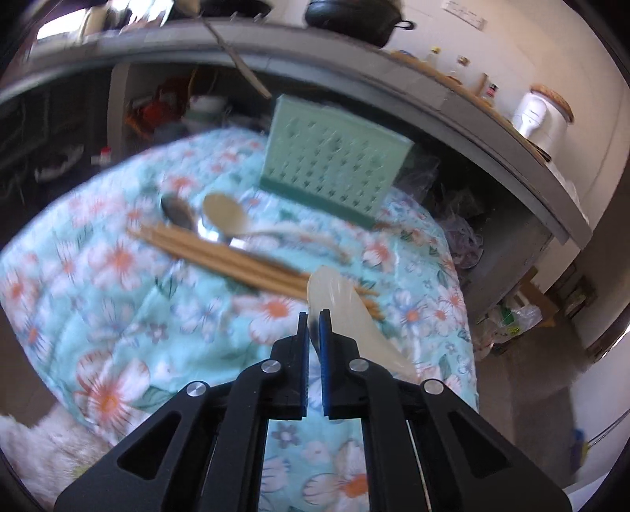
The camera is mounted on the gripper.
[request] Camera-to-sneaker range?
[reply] There isn't a sneaker in this view.
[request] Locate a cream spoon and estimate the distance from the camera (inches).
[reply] (225, 213), 9.6 inches
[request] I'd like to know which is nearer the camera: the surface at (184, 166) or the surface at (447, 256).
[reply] The surface at (184, 166), it seems.
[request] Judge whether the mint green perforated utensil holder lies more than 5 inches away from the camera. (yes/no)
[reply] yes
